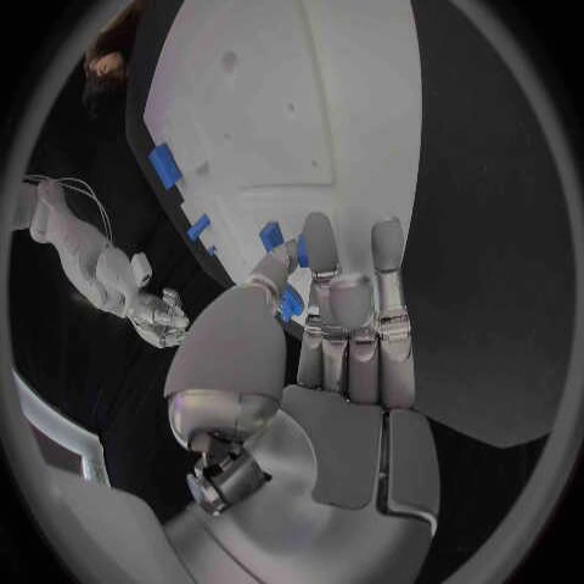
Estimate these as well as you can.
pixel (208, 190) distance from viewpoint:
19.1 centimeters
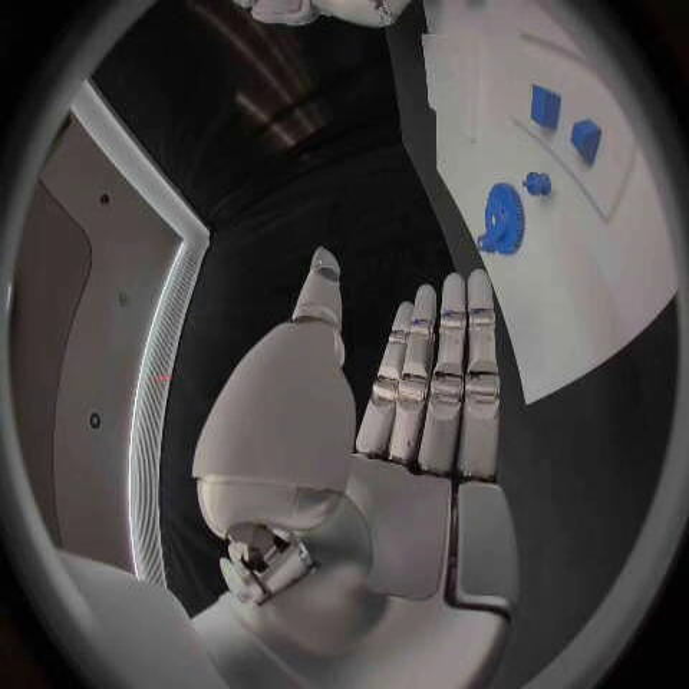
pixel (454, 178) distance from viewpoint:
25.5 centimeters
